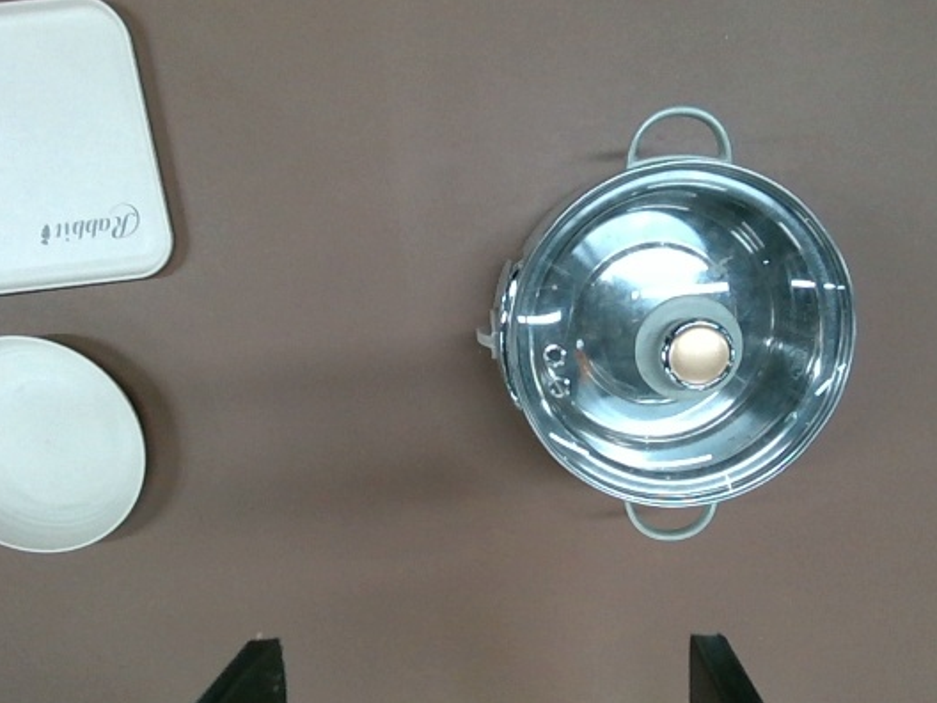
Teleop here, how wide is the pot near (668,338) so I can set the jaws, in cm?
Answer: 24.3 centimetres.
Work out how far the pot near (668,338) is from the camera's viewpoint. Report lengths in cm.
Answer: 43.2 centimetres.
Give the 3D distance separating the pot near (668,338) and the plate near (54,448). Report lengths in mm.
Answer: 561 millimetres.
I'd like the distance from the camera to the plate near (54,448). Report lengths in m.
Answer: 0.621 metres.
